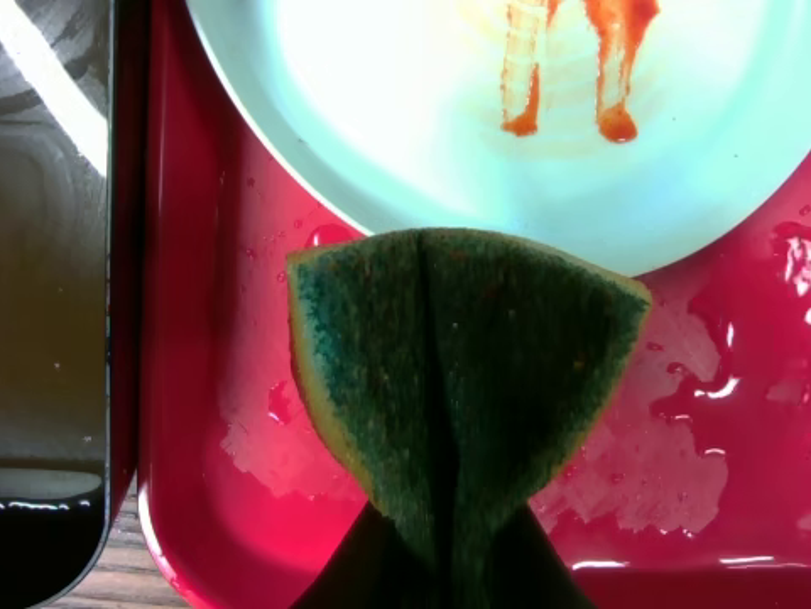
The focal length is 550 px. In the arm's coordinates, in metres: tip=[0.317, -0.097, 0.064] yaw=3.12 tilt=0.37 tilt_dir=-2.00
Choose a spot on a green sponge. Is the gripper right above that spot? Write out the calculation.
Green sponge: at (458, 373)
Going straight down, the gripper lands at: (410, 390)
Gap right in the image ≈ -0.002 m
Gap up in the image ≈ 0.028 m
Image right, in the arm's axes = (cos(yaw), sin(yaw)) = (cos(3.12), sin(3.12)) = (-1.000, 0.022)
Image up, in the arm's axes = (-sin(yaw), cos(yaw)) = (-0.022, -1.000)
Move = gap right × image right + gap up × image up = -0.002 × (-1.000, 0.022) + 0.028 × (-0.022, -1.000) = (0.001, -0.028) m
Goal = tip + move = (0.317, -0.097) + (0.001, -0.028) = (0.318, -0.125) m
Length of the move = √(0.001² + (-0.028)²) = 0.028 m
Lined up (within 0.02 m)? 0.028 ≥ 0.02, so no
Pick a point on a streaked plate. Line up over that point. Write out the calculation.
Streaked plate: at (534, 102)
Going straight down, the gripper lands at: (410, 390)
Gap right in the image ≈ 0.035 m
Gap up in the image ≈ 0.084 m
Image right, in the arm's axes = (cos(yaw), sin(yaw)) = (cos(3.12), sin(3.12)) = (-1.000, 0.022)
Image up, in the arm's axes = (-sin(yaw), cos(yaw)) = (-0.022, -1.000)
Move = gap right × image right + gap up × image up = 0.035 × (-1.000, 0.022) + 0.084 × (-0.022, -1.000) = (-0.037, -0.083) m
Goal = tip + move = (0.317, -0.097) + (-0.037, -0.083) = (0.280, -0.180) m
Length of the move = √((-0.037)² + (-0.083)²) = 0.091 m
Lined up already (within 0.02 m)? 0.091 ≥ 0.02, so no
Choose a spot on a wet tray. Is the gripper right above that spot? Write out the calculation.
Wet tray: at (754, 422)
Going straight down, the gripper lands at: (410, 390)
Gap right in the image ≈ 0.114 m
Gap up in the image ≈ -0.014 m
Image right, in the arm's axes = (cos(yaw), sin(yaw)) = (cos(3.12), sin(3.12)) = (-1.000, 0.022)
Image up, in the arm's axes = (-sin(yaw), cos(yaw)) = (-0.022, -1.000)
Move = gap right × image right + gap up × image up = 0.114 × (-1.000, 0.022) + (-0.014) × (-0.022, -1.000) = (-0.114, 0.017) m
Goal = tip + move = (0.317, -0.097) + (-0.114, 0.017) = (0.203, -0.080) m
Length of the move = √((-0.114)² + 0.017²) = 0.115 m
Lined up (within 0.02 m)? 0.115 ≥ 0.02, so no
